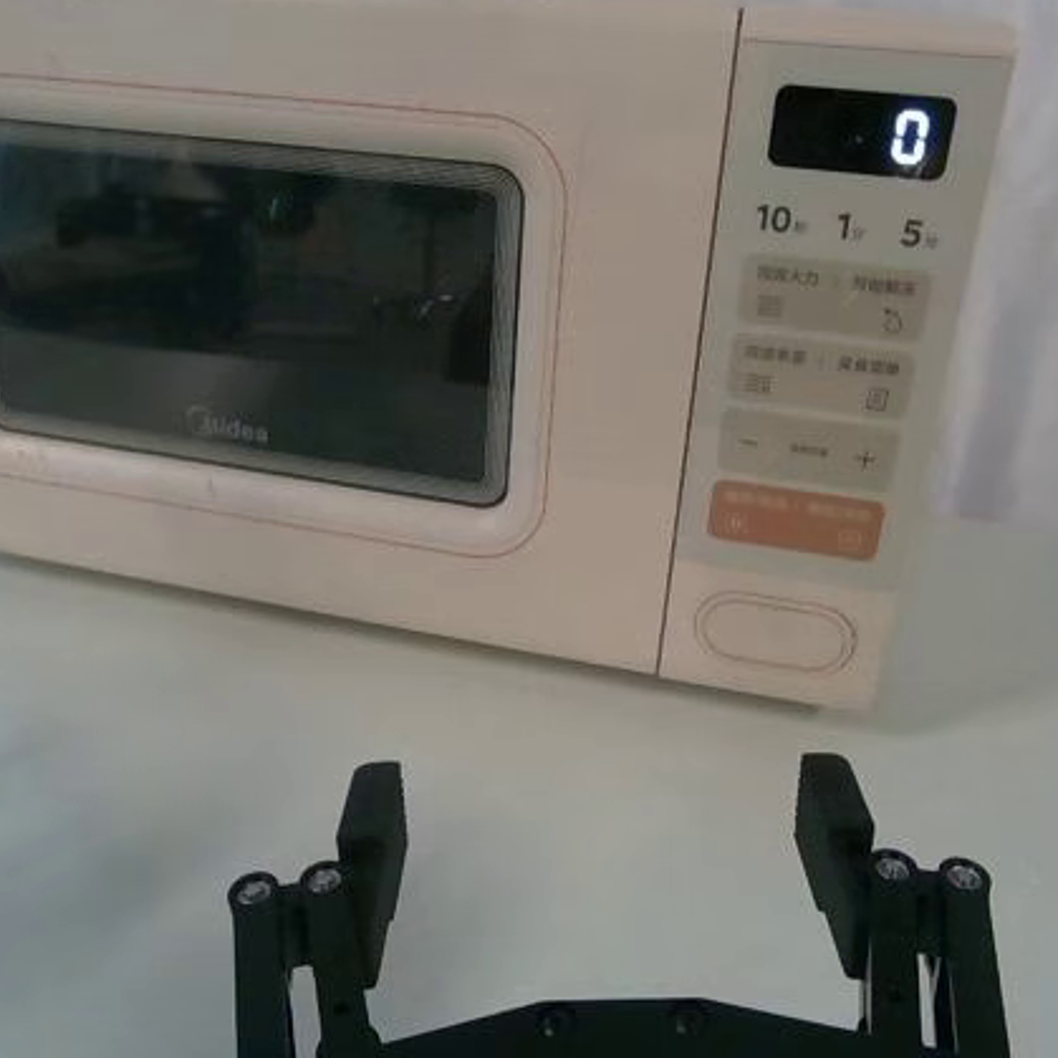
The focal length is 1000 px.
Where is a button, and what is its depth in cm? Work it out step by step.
Pixel: (789, 635)
Opposite edges: (697, 620), (854, 645)
Span in pixels = sqrt((854 - 697)**2 + (645 - 620)**2) = 159 px
Physical span ~ 5.7 cm
Distance from the camera = focal length * physical span / span in pixels = 1000 * 5.7 / 159 = 35.8 cm
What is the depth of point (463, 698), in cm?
38.2
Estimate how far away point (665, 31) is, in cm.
29.8
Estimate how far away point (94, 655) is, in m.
0.39
